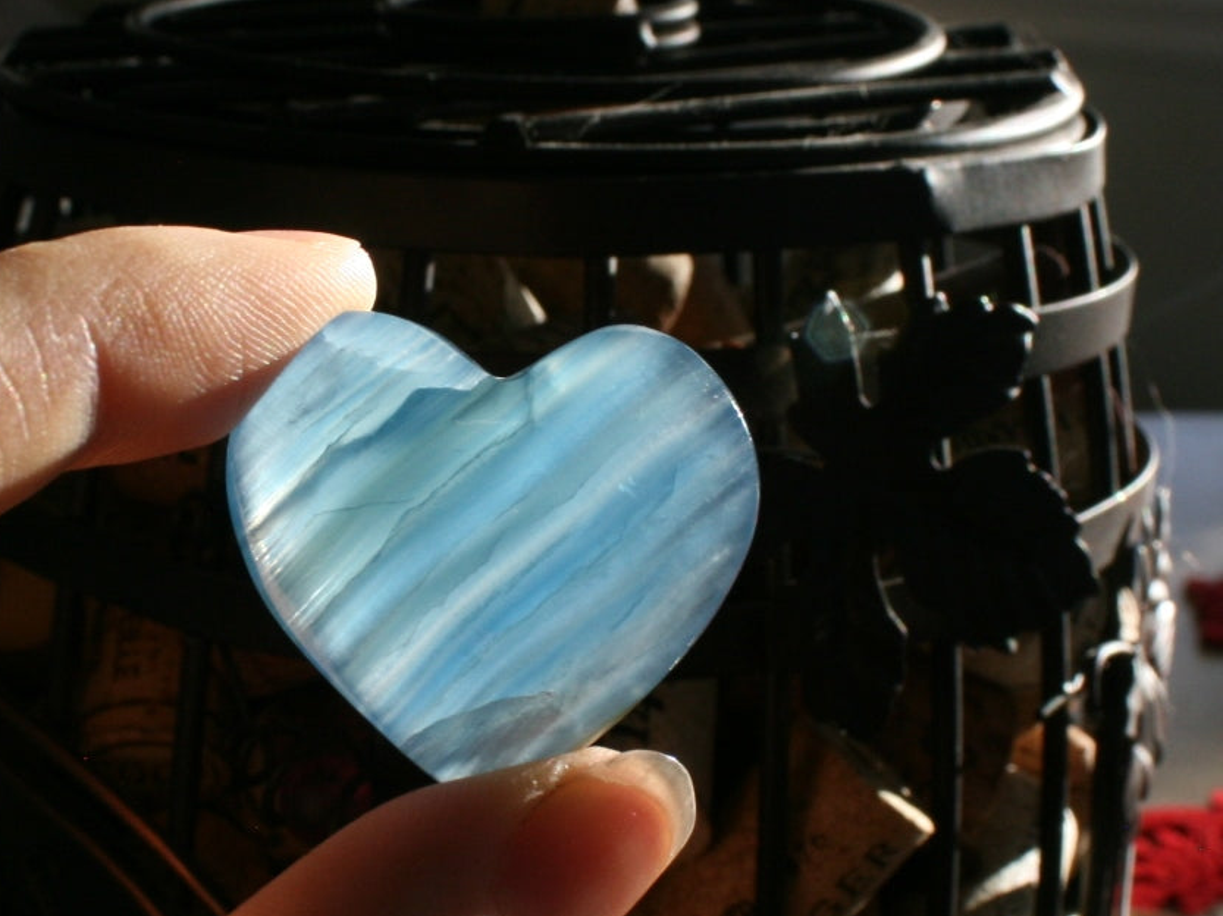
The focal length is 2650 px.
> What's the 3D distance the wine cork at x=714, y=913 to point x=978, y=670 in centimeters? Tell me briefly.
Close to 4.5 centimetres.
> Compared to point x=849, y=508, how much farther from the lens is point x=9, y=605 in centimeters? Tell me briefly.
Around 7.0 centimetres, I think.
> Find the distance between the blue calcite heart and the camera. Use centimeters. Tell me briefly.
Somewhere near 21.5 centimetres.
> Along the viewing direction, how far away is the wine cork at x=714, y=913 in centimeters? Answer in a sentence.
That's 27.5 centimetres.
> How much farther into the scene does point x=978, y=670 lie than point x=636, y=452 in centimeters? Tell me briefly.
Looks like 8.0 centimetres.
